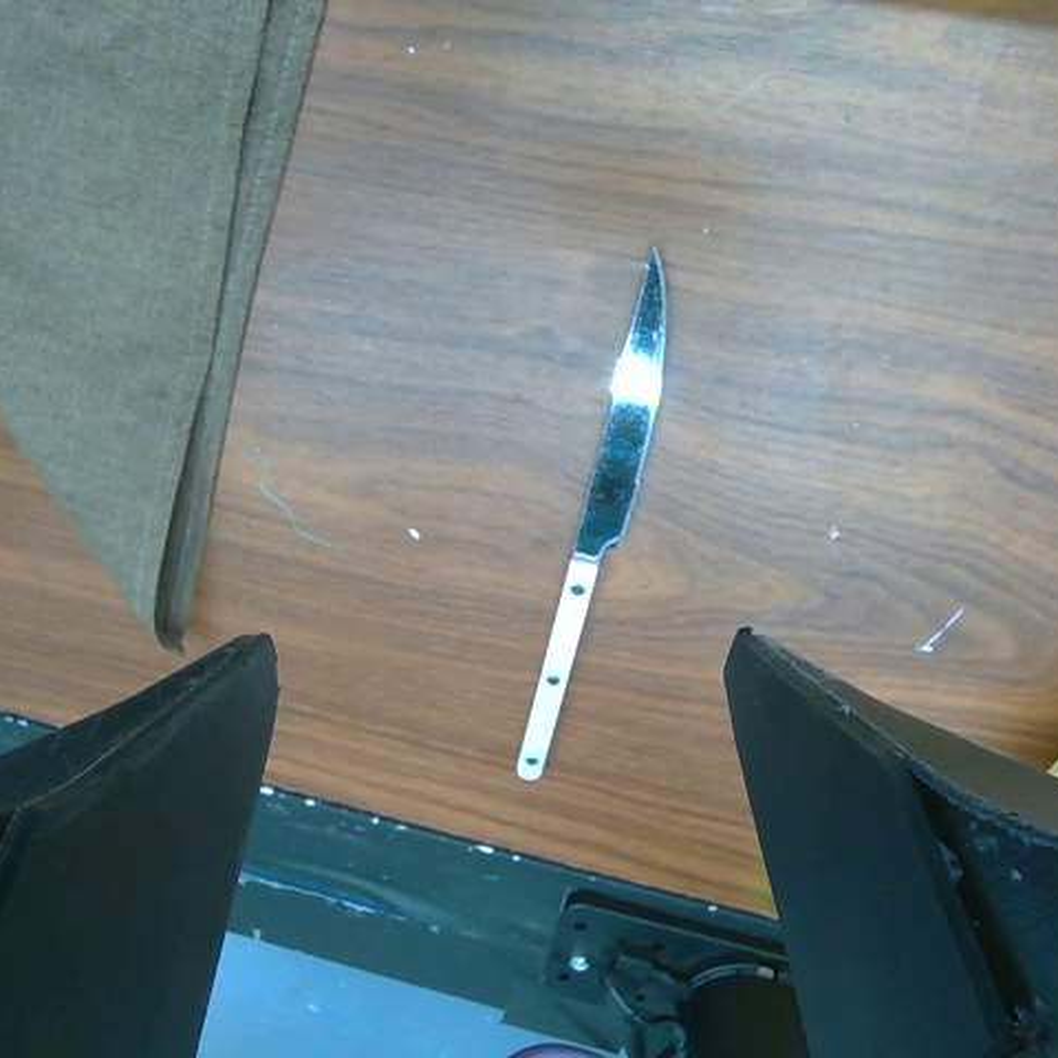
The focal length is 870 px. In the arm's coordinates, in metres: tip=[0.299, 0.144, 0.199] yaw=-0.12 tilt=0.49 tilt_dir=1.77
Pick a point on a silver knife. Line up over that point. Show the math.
Silver knife: at (638, 369)
Spot straight below the gripper: (589, 388)
Gap right in the image ≈ 0.017 m
Gap up in the image ≈ 0.008 m
Image right, in the arm's axes = (cos(yaw), sin(yaw)) = (cos(-0.12), sin(-0.12)) = (0.993, -0.120)
Image up, in the arm's axes = (-sin(yaw), cos(yaw)) = (0.120, 0.993)
Move = gap right × image right + gap up × image up = 0.017 × (0.993, -0.120) + 0.008 × (0.120, 0.993) = (0.018, 0.006) m
New position = tip + move = (0.299, 0.144) + (0.018, 0.006) = (0.317, 0.150) m
Distance to move = √(0.018² + 0.006²) = 0.019 m
Lined up before the move (within 0.02 m)? 0.019 < 0.02, so yes
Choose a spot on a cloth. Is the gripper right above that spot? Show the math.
Cloth: at (65, 166)
Spot straight below the gripper: (589, 388)
Gap right in the image ≈ -0.195 m
Gap up in the image ≈ 0.077 m
Image right, in the arm's axes = (cos(yaw), sin(yaw)) = (cos(-0.12), sin(-0.12)) = (0.993, -0.120)
Image up, in the arm's axes = (-sin(yaw), cos(yaw)) = (0.120, 0.993)
Move = gap right × image right + gap up × image up = -0.195 × (0.993, -0.120) + 0.077 × (0.120, 0.993) = (-0.184, 0.100) m
New position = tip + move = (0.299, 0.144) + (-0.184, 0.100) = (0.115, 0.244) m
Distance to move = √((-0.184)² + 0.100²) = 0.209 m
Lined up (within 0.02 m)? 0.209 ≥ 0.02, so no
